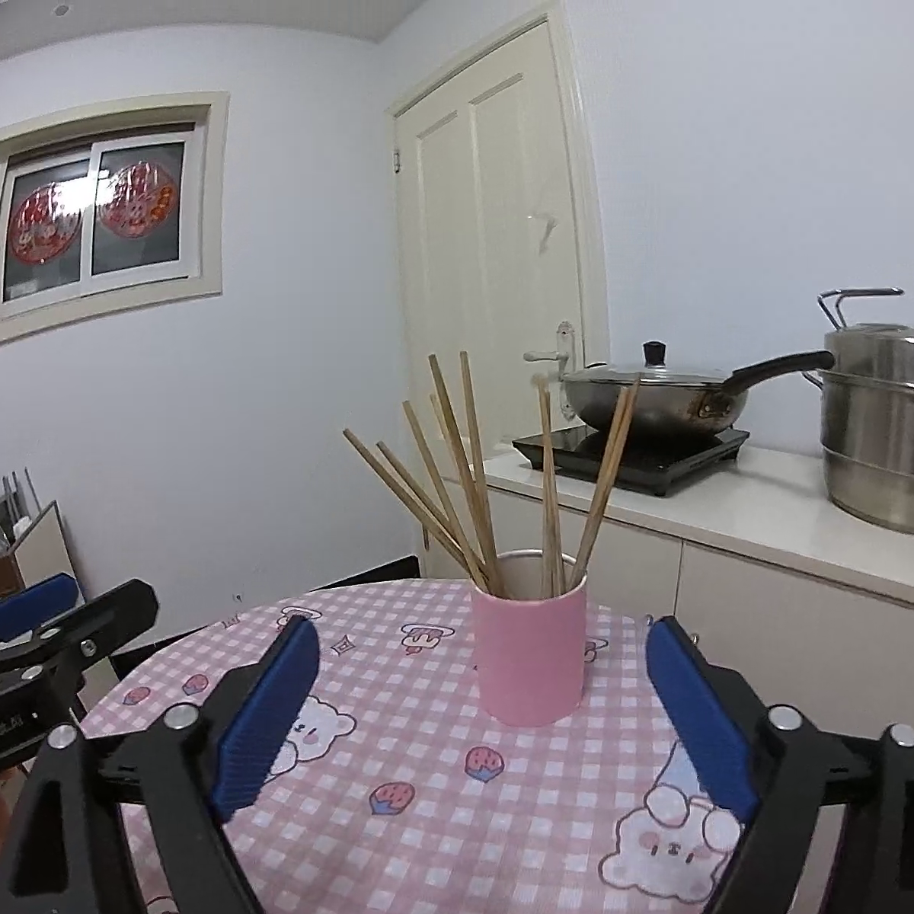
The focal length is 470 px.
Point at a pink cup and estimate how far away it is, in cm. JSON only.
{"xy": [527, 637], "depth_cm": 28.7}
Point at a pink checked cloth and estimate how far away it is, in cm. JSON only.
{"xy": [426, 844], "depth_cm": 21.5}
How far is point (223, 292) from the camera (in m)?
1.32
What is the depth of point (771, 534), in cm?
43.3
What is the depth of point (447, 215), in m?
1.36
